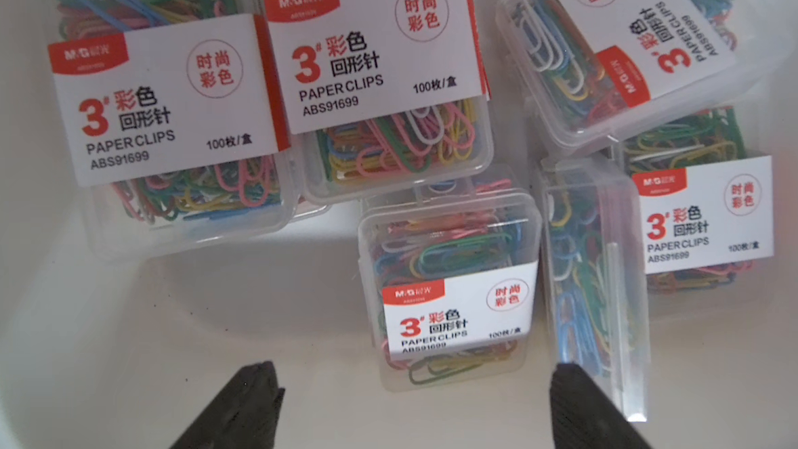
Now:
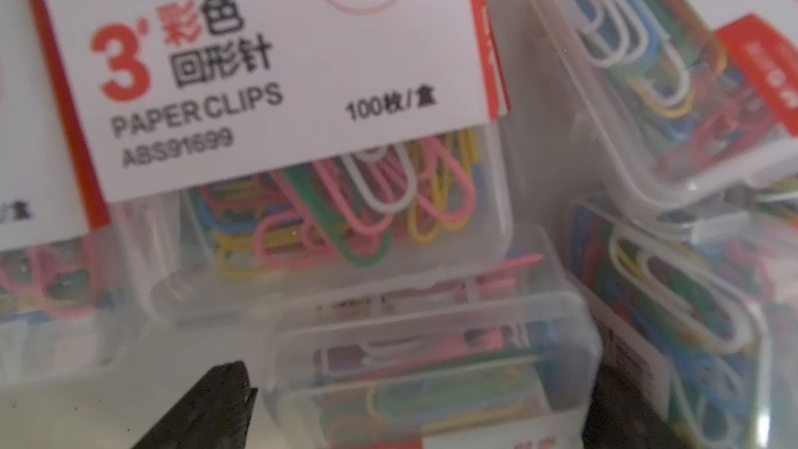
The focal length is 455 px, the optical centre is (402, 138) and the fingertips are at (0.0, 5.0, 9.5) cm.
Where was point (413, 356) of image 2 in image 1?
[438, 232]
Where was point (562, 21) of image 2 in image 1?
[519, 45]
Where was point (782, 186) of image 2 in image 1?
[648, 150]
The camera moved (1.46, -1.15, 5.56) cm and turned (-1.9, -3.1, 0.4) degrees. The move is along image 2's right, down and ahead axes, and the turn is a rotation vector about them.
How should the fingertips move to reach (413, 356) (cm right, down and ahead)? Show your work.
Same point in image 1: (438, 232)
Lens distortion: small
Corrected for the turn = (438, 232) rotated by (1.9, 3.1, -0.4) degrees = (463, 217)
Shift in y = 217 - 356 = -139 px
Pixels from centre = 217 - 138 = 79 px
Depth = (focal length * move down - pixels from centre * move ahead) / shift = (455 * (-1.15) - 79 * 5.56) / (-139) = (-523.25 - 439.24) / (-139) = -962.49 / (-139) = 6.9 cm
Right of the camera ≈ 0.2 cm
Down from the camera ≈ 3.1 cm
From the fingertips = (right, down, depth) - fingertips = (0.2, 3.1, 6.9) - (0.0, 5.0, 9.5) = (0.2, -1.9, -2.6) cm
Between the fingers? no
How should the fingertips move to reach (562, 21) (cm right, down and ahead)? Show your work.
Same point in image 1: (519, 45)
Lens distortion: small, but non-square pixels can throw off triangulation
Depth ≈ 7.6 cm
Right of the camera ≈ 2.7 cm
Down from the camera ≈ -1.8 cm
From the fingertips = (right, down, depth) - fingertips = (2.7, -1.8, 7.6) - (0.0, 5.0, 9.5) = (2.7, -6.8, -1.9) cm
Between the fingers? no
